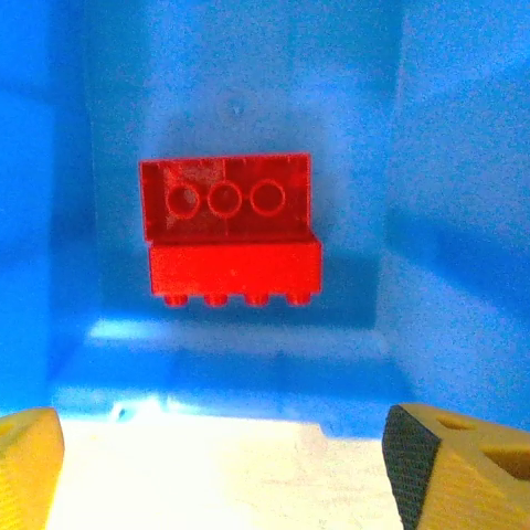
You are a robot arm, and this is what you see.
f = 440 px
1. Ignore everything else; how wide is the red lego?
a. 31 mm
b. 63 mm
b
